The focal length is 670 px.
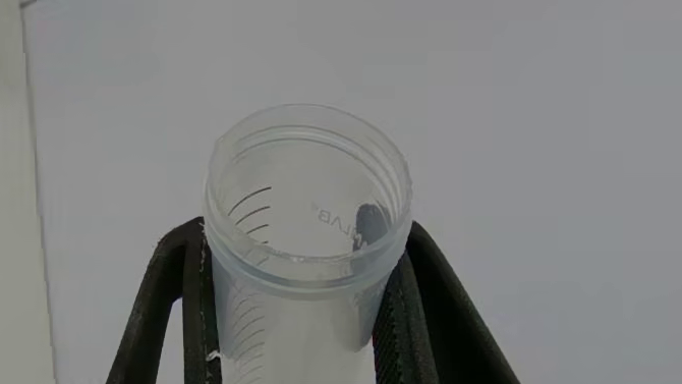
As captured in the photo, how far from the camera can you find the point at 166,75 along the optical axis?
18.23 inches

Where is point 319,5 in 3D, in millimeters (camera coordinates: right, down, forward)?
(-16, -116, 434)

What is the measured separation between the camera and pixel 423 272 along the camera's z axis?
148 mm

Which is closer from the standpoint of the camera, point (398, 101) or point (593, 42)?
point (593, 42)

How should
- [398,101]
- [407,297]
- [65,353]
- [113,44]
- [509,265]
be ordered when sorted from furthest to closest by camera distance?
[113,44] → [65,353] → [398,101] → [509,265] → [407,297]

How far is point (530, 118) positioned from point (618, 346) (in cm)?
12.4

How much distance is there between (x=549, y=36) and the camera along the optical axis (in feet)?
1.249

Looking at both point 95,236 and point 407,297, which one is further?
point 95,236

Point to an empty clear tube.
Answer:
(297, 277)

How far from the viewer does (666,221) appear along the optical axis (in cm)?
34.2

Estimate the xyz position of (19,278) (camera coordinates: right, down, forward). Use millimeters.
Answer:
(-229, 60, 442)

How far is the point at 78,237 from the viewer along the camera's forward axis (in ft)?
1.513

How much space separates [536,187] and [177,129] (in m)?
0.232

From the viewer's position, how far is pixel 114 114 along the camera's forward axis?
0.472 m

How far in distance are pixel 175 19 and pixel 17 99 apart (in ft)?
0.470

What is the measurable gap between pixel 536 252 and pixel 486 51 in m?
0.115

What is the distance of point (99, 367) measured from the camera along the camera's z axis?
17.00 inches

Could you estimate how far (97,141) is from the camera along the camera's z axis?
18.63 inches
